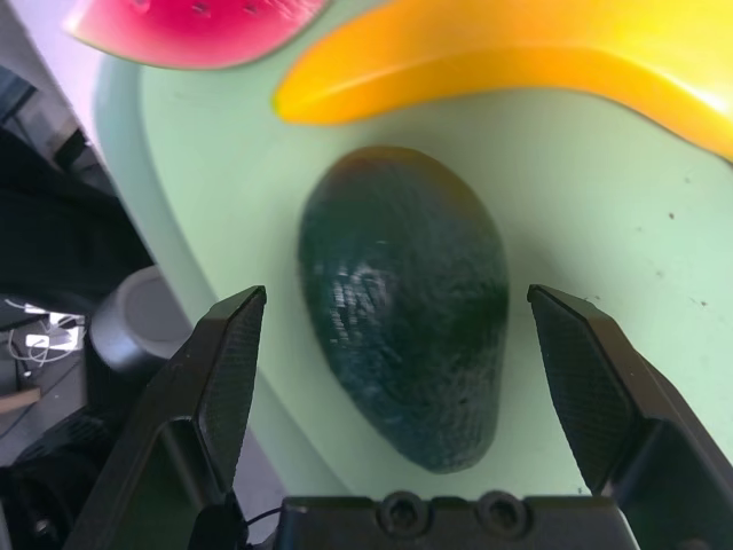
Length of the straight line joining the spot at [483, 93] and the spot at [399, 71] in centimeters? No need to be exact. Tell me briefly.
Estimated: 3 cm.
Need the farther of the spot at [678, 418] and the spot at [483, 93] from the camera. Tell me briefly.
Looks like the spot at [483, 93].
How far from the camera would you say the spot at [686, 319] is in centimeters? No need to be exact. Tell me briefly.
Close to 12 cm.
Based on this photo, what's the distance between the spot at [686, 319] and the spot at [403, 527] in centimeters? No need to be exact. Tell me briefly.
10 cm or so.
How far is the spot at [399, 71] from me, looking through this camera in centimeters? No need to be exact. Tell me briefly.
Close to 14 cm.
